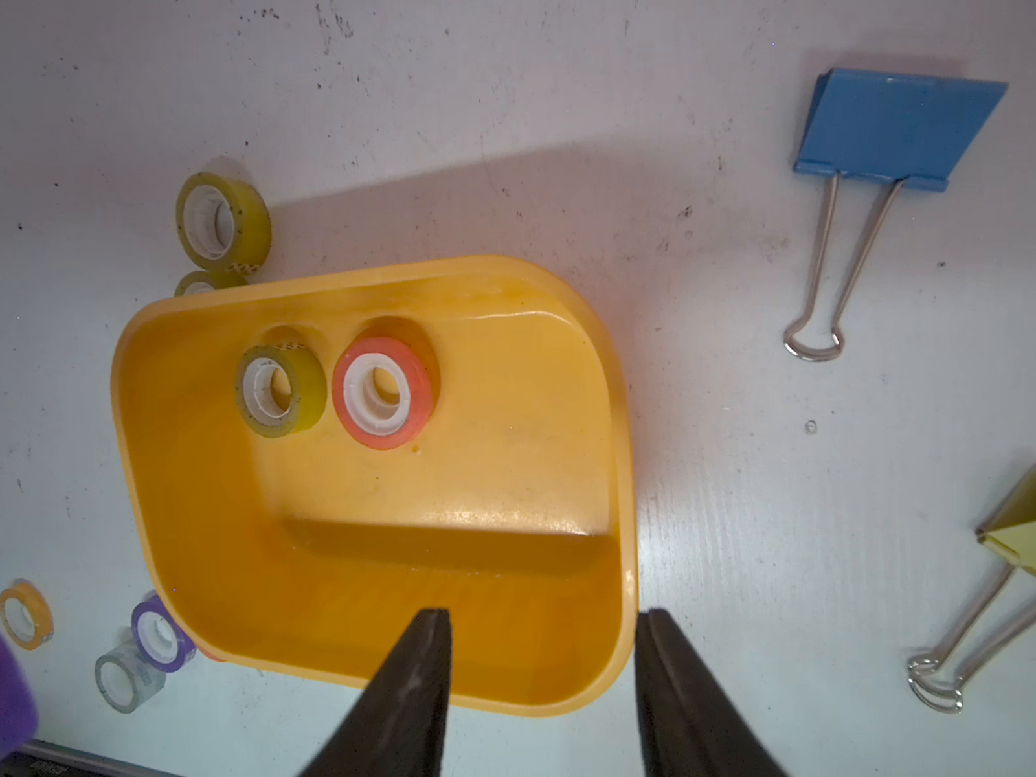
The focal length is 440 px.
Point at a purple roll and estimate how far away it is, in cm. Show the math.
Pixel: (168, 649)
Opposite edges: (136, 607), (181, 667)
Size in pixels = sqrt((181 - 136)^2 + (667 - 607)^2) = 75 px
True size: about 5.3 cm
Depth = focal length * true size / size in pixels = 440 * 5.3 / 75 = 31.1 cm
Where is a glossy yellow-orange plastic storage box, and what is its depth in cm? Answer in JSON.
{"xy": [306, 535], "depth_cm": 27.2}
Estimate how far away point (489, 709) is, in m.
0.18
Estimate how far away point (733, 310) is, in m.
0.19
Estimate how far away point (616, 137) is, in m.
0.19
